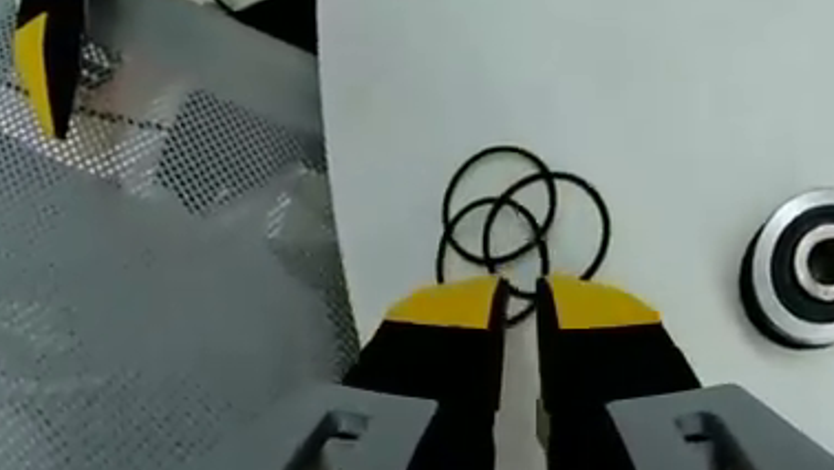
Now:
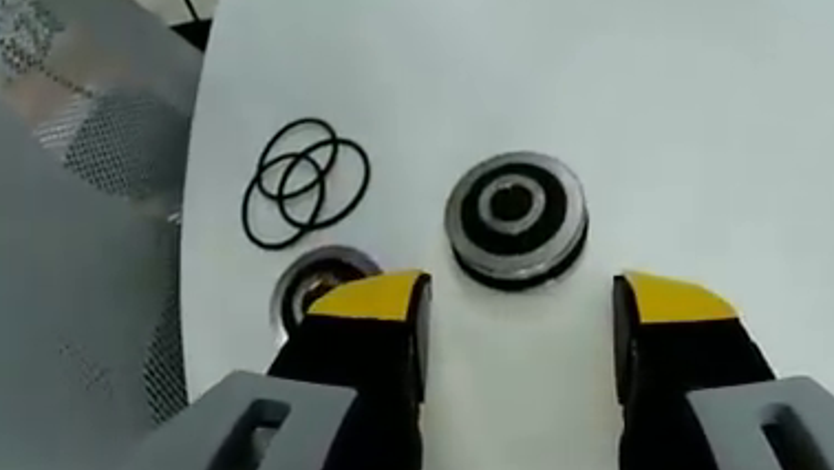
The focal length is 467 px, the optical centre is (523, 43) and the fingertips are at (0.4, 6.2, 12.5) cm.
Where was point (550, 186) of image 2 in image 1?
out of view
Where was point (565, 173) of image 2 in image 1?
out of view
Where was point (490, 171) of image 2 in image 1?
[797, 220]
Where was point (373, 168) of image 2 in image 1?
[610, 213]
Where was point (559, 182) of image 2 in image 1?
out of view
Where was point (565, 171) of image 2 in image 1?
out of view
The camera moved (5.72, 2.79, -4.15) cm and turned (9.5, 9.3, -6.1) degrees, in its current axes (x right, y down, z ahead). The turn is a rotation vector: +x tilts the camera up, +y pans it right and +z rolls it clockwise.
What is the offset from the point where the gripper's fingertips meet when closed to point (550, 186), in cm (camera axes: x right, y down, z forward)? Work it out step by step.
In image 1: out of view, so can't triangulate
Depth by eye: about 13.3 cm
Right of the camera = (x - centre x) * depth / focal length = (550 - 523) * 13.3 / 467 = 0.8 cm
Down from the camera = (y - centre y) * depth / focal length = (186 - 43) * 13.3 / 467 = 4.1 cm
From the fingertips = (right, down, depth) - fingertips = (0.8, 4.1, 13.3) - (0.4, 6.2, 12.5) = (0.4, -2.1, 0.8) cm
Would the fingertips close on that exact spot? no
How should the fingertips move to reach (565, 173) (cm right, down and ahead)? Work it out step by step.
In image 1: out of view, so can't triangulate
Depth by eye: about 13.6 cm
Right of the camera = (x - centre x) * depth / focal length = (565 - 523) * 13.6 / 467 = 1.2 cm
Down from the camera = (y - centre y) * depth / focal length = (173 - 43) * 13.6 / 467 = 3.8 cm
From the fingertips = (right, down, depth) - fingertips = (1.2, 3.8, 13.6) - (0.4, 6.2, 12.5) = (0.8, -2.4, 1.1) cm
Would the fingertips close on that exact spot? no
